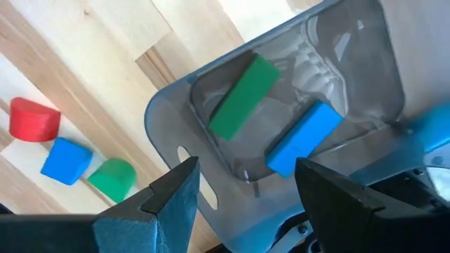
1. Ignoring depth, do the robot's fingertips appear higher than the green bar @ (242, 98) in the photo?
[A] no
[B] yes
A
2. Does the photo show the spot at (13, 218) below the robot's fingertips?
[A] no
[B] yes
B
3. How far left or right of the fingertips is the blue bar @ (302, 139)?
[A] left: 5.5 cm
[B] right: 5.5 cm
B
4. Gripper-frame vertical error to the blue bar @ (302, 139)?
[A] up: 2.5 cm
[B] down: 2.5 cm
B
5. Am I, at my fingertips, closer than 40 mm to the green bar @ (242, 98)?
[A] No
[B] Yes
A
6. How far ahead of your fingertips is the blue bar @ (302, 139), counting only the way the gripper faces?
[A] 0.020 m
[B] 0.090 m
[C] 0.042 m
B
